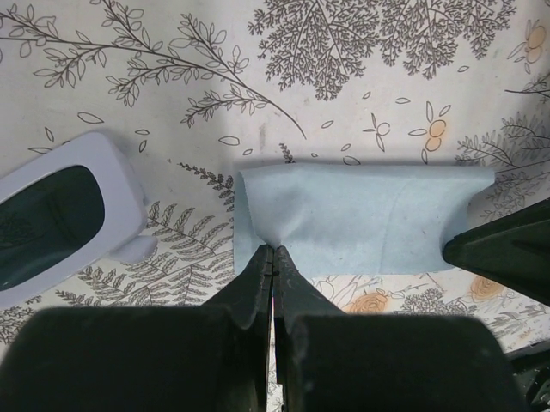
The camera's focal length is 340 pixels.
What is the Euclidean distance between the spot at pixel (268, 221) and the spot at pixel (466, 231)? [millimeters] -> Estimated: 120 mm.
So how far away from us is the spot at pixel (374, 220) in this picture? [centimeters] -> Estimated at 17.7 cm.
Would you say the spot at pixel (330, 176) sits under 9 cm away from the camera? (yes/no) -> No.
